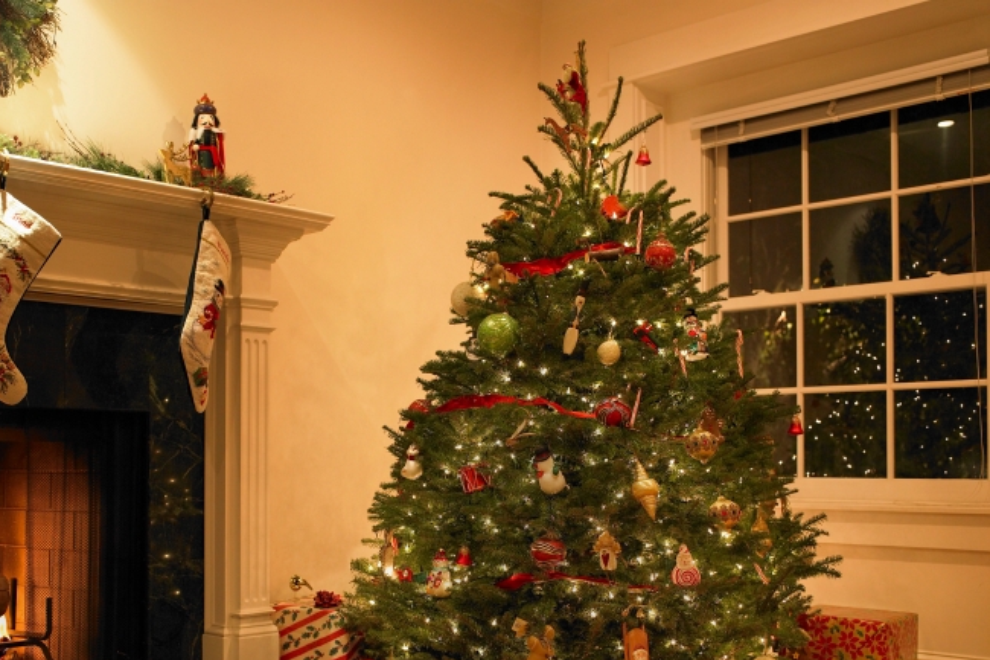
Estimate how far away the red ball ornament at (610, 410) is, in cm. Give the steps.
Edge pixels: (593, 412), (631, 412)
True span ≈ 10.7 cm
Span in pixels = 631 - 593 = 38 px
Focal length ≈ 1140 px
Distance from the camera = focal length * true span / span in pixels = 1140 * 10.7 / 38 = 321.0 cm
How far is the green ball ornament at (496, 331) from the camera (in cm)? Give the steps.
Edge pixels: (498, 312), (498, 357)
True span ≈ 13.4 cm
Span in pixels = 357 - 312 = 45 px
Distance from the camera = focal length * true span / span in pixels = 1140 * 13.4 / 45 = 339.5 cm
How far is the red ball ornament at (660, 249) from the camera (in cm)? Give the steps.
Edge pixels: (660, 233), (660, 270)
True span ≈ 10.8 cm
Span in pixels = 270 - 233 = 37 px
Distance from the camera = focal length * true span / span in pixels = 1140 * 10.8 / 37 = 332.8 cm
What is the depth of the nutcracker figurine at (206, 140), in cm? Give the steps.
Edge pixels: (204, 94), (209, 177)
True span ≈ 27.7 cm
Span in pixels = sqrt((209 - 204)^2 + (177 - 94)^2) = 83 px
Distance from the camera = focal length * true span / span in pixels = 1140 * 27.7 / 83 = 380.5 cm
